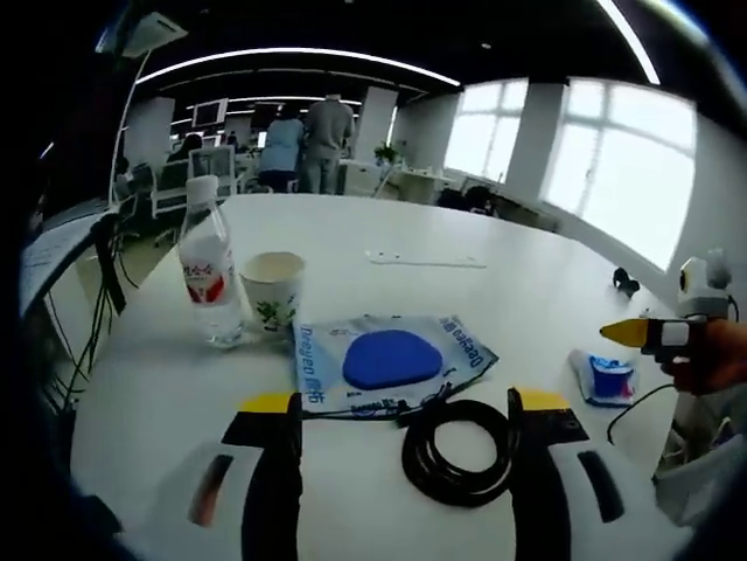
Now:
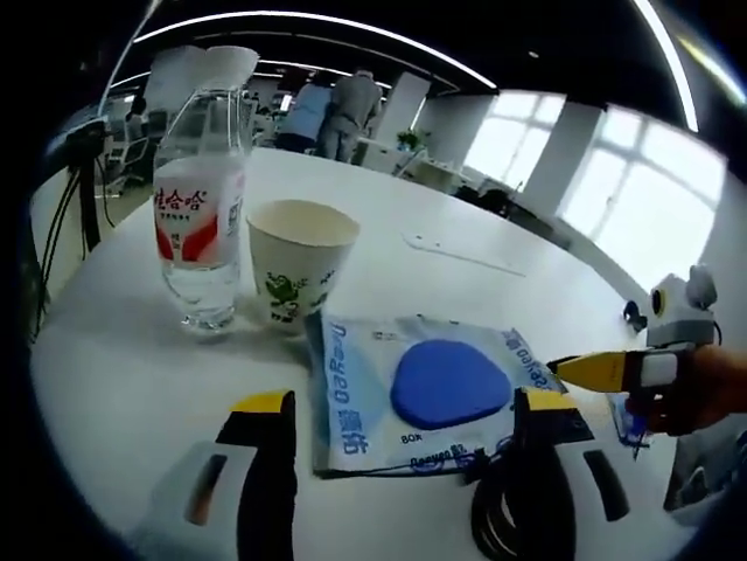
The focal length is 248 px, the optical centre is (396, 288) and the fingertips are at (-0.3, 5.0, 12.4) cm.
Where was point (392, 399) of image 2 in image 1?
[343, 371]
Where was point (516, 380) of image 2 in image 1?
[450, 354]
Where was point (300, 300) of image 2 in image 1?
[278, 316]
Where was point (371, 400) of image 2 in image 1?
[328, 372]
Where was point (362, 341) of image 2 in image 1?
[323, 337]
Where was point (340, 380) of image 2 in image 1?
[307, 361]
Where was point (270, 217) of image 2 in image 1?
[252, 268]
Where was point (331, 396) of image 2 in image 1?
[300, 370]
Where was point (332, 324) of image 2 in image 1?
[301, 328]
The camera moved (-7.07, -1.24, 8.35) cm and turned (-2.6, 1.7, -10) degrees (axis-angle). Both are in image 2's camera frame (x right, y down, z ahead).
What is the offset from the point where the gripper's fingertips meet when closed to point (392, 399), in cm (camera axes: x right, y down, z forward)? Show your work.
In image 1: (343, 371)
Lens distortion: too large to triangulate
Estimated depth ≈ 15.0 cm
Right of the camera ≈ -0.3 cm
Down from the camera ≈ 7.2 cm
From the fingertips = (right, down, depth) - fingertips = (-0.3, 7.2, 15.0) - (-0.3, 5.0, 12.4) = (0.0, 2.2, 2.6) cm
Between the fingers? no
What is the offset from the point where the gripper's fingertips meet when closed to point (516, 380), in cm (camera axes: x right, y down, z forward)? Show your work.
In image 1: (450, 354)
Lens distortion: too large to triangulate
Estimated depth ≈ 20.4 cm
Right of the camera ≈ 11.3 cm
Down from the camera ≈ 8.7 cm
From the fingertips = (right, down, depth) - fingertips = (11.3, 8.7, 20.4) - (-0.3, 5.0, 12.4) = (11.6, 3.7, 8.0) cm
Between the fingers? no
